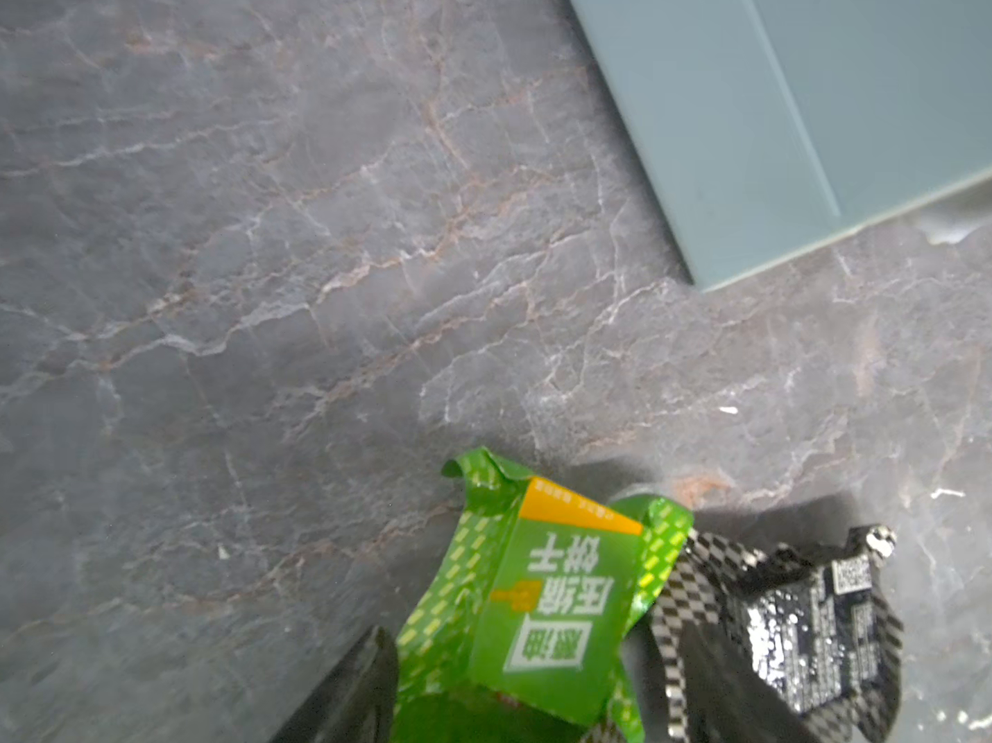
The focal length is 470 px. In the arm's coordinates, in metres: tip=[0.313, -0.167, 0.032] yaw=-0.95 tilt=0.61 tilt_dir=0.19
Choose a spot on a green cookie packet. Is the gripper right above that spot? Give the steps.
Green cookie packet: at (553, 573)
Spot straight below the gripper: (534, 636)
Gap right in the image ≈ 0.005 m
Gap up in the image ≈ 0.012 m
Image right, in the arm's axes = (cos(yaw), sin(yaw)) = (cos(-0.95), sin(-0.95)) = (0.582, -0.813)
Image up, in the arm's axes = (-sin(yaw), cos(yaw)) = (0.813, 0.582)
Move = gap right × image right + gap up × image up = 0.005 × (0.582, -0.813) + 0.012 × (0.813, 0.582) = (0.013, 0.003) m
Target = tip + move = (0.313, -0.167) + (0.013, 0.003) = (0.326, -0.164) m
Distance to move = √(0.013² + 0.003²) = 0.013 m
Lined up (within 0.02 m)? 0.013 < 0.02, so yes
